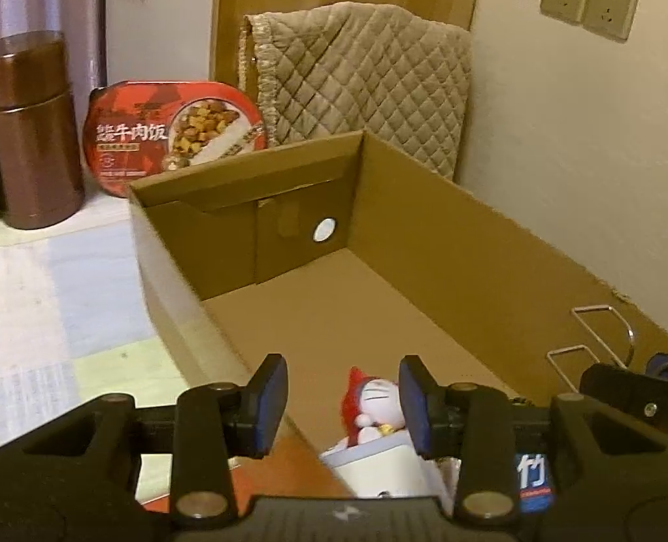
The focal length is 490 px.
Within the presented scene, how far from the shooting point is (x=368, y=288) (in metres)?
0.449

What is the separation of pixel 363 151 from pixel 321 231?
3.37 inches

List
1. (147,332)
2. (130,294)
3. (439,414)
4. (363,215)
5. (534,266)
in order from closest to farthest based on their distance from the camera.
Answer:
(439,414) → (534,266) → (147,332) → (130,294) → (363,215)

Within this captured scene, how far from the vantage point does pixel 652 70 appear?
1.871 ft

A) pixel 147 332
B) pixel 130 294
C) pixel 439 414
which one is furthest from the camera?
pixel 130 294

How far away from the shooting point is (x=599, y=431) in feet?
0.267

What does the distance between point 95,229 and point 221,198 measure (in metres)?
0.201

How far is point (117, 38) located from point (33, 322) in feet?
3.016

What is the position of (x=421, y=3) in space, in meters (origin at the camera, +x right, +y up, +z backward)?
(0.144, 0.443, -0.717)

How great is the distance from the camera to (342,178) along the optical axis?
0.428m

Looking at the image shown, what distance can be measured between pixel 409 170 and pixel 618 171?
0.494m

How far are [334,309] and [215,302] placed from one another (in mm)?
103

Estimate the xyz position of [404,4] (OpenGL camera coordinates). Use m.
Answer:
(0.111, 0.426, -0.697)

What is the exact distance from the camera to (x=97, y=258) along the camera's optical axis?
43.4cm

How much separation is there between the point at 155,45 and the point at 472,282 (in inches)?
27.92

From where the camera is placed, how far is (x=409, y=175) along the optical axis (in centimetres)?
38.9

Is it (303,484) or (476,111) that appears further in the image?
(476,111)

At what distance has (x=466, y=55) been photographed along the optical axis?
75.0 cm

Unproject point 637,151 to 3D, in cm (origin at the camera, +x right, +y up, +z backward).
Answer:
(47.0, 18.0, -63.7)

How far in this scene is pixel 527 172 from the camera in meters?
0.821

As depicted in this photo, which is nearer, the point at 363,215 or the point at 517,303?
the point at 517,303

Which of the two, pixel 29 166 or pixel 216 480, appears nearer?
pixel 216 480

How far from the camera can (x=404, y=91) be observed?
72.0cm
